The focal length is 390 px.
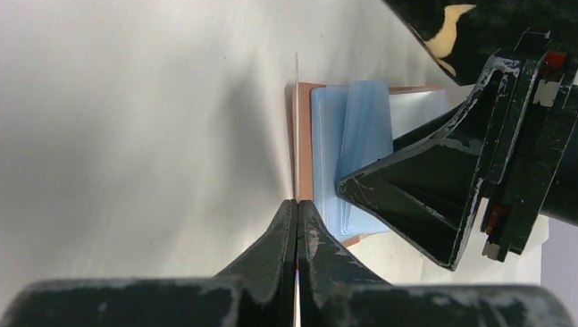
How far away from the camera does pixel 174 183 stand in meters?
0.167

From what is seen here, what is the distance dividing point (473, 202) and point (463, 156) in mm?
21

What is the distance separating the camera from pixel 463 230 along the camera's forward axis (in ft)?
0.571

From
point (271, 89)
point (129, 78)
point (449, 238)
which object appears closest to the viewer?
point (129, 78)

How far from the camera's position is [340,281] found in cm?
7.4

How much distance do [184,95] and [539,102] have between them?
145 mm

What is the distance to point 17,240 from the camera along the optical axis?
12.6 cm

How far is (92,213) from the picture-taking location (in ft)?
0.468

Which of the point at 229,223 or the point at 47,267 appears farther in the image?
the point at 229,223

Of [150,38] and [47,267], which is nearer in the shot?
[47,267]

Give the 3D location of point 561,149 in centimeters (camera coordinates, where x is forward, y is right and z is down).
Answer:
(14.2, 10.4, -0.5)

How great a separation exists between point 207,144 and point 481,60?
35.1cm

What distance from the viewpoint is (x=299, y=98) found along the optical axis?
21.8 cm

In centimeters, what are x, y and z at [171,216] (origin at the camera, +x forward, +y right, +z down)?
(16.6, -5.0, 2.3)

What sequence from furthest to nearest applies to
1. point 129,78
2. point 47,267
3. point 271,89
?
point 271,89 → point 129,78 → point 47,267

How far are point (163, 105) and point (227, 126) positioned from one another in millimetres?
34

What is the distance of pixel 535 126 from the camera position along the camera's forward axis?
14.8cm

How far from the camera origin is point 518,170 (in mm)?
159

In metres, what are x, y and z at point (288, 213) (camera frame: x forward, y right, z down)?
(0.124, 0.000, 0.016)

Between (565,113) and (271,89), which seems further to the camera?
(271,89)

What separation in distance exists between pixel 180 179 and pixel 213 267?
0.044m

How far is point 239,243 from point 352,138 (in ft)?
0.311

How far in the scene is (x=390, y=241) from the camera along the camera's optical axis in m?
0.299
